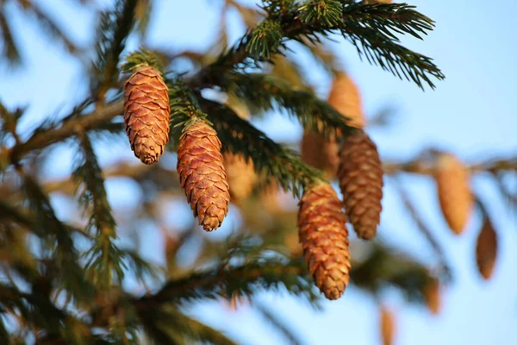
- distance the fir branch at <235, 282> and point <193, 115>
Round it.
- 23cm
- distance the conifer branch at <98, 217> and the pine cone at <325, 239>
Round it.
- 21cm
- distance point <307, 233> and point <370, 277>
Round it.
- 35cm
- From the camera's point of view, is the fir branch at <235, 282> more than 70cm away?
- Yes
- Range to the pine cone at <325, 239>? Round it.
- 83cm
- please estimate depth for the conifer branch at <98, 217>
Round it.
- 87cm
